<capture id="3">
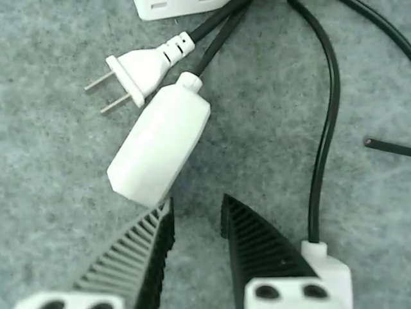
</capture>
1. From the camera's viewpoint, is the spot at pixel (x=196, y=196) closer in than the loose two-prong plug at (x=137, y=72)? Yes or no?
No
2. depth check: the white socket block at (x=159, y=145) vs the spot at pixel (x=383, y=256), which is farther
The spot at pixel (x=383, y=256)
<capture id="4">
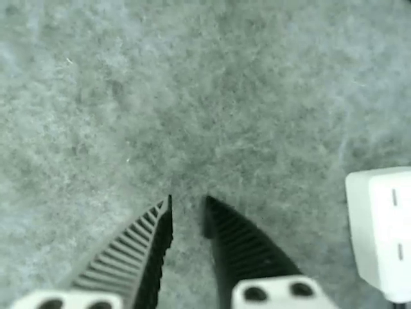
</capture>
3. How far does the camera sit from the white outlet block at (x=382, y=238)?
Roughly 10.8 centimeters
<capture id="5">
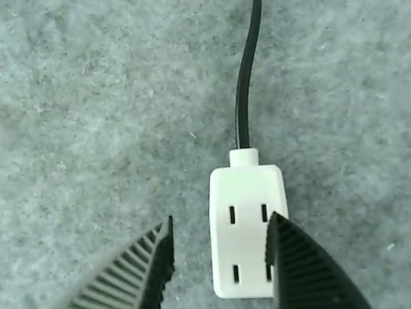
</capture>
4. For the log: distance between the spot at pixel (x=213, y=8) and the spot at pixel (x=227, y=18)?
Roughly 0.7 centimeters
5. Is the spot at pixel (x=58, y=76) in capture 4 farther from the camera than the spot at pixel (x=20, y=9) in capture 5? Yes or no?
No
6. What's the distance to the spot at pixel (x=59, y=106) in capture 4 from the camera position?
Roughly 11.4 centimeters
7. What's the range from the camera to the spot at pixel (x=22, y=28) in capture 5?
Roughly 15.4 centimeters
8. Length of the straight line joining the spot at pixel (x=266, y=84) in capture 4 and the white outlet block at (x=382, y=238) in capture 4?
Roughly 7.1 centimeters
